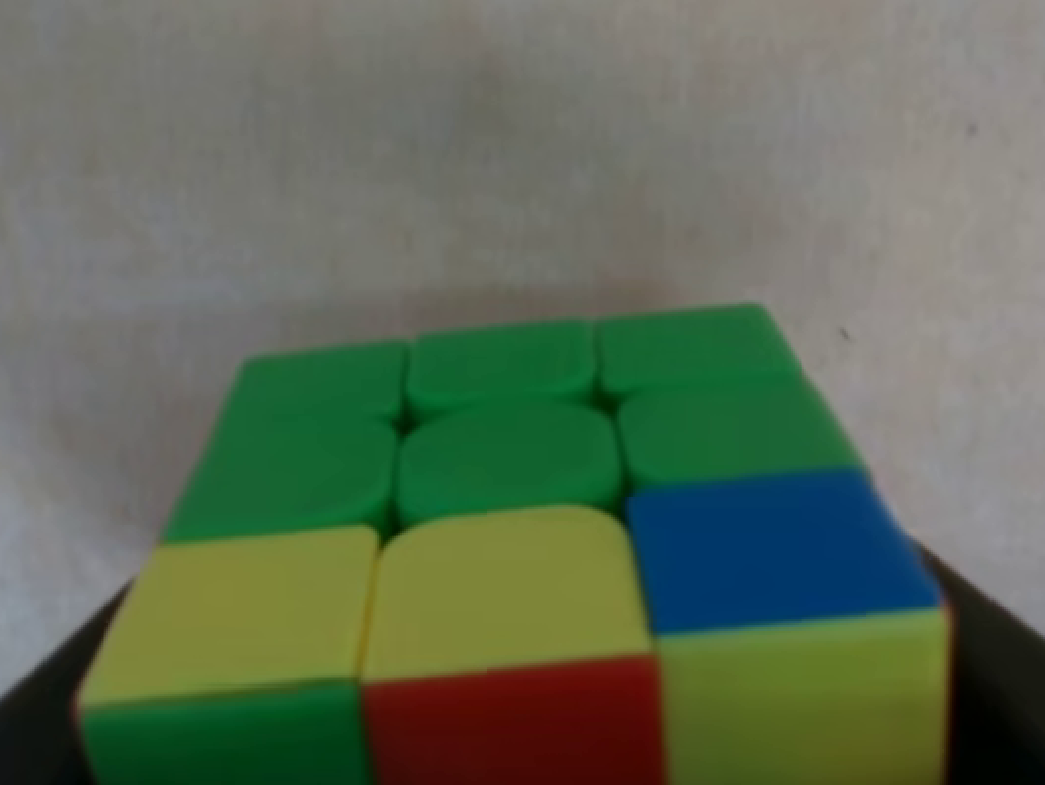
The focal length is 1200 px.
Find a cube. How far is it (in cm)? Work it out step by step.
Location: (511, 669)
Edge pixels: (365, 659), (653, 659)
Apparent span = 653 − 365 = 288 px
True span ≈ 1.8 cm
Depth = focal length × true span ÷ apparent span = 1200 × 1.8 ÷ 288 = 7.5 cm
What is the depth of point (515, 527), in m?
0.088
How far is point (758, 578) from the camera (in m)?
0.078
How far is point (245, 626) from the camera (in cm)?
8.0
